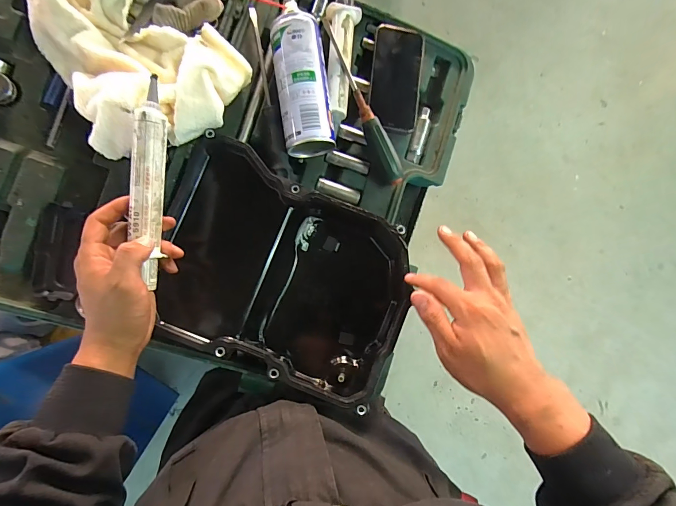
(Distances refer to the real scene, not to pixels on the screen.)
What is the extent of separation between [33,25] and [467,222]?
1.533m

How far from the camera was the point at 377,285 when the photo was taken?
0.500 meters

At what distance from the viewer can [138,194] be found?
1.162 feet

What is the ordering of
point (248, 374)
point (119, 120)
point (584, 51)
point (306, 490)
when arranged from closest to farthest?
point (306, 490) < point (119, 120) < point (248, 374) < point (584, 51)

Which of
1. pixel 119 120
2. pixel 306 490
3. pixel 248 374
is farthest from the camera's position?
pixel 248 374

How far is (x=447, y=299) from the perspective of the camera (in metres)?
0.368

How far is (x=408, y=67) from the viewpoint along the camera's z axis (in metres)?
0.534

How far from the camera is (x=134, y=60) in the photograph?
0.412 metres

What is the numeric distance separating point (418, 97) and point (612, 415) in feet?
6.551

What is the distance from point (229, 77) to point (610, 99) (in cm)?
202.7

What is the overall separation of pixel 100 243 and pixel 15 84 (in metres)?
0.252

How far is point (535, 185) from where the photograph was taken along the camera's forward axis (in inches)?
67.39

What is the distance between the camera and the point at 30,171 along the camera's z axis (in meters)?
0.414

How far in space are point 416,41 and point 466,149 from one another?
3.861 ft

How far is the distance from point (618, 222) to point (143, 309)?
2130mm

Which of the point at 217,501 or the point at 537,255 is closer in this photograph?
the point at 217,501

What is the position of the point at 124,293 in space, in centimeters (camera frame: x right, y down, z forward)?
(-19.5, 3.8, 31.9)

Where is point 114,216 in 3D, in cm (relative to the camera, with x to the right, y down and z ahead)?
(-23.1, -3.7, 36.5)

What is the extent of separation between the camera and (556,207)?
1.745 meters

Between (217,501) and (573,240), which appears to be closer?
(217,501)

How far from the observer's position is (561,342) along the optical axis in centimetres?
174.5

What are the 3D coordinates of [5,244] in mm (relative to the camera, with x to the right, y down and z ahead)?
(-388, -9, 405)

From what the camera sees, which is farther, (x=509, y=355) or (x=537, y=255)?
(x=537, y=255)
